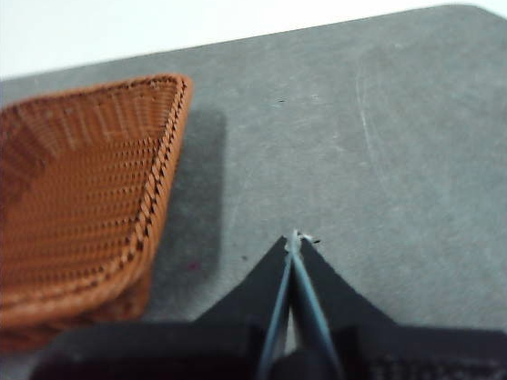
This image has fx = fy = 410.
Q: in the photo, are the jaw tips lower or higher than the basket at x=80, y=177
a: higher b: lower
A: b
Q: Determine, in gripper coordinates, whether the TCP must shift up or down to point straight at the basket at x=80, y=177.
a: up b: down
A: b
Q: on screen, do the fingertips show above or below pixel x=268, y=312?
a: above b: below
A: a
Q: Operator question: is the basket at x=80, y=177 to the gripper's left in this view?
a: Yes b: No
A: a
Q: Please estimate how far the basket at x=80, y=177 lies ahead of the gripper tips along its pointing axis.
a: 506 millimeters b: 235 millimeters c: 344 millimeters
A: b
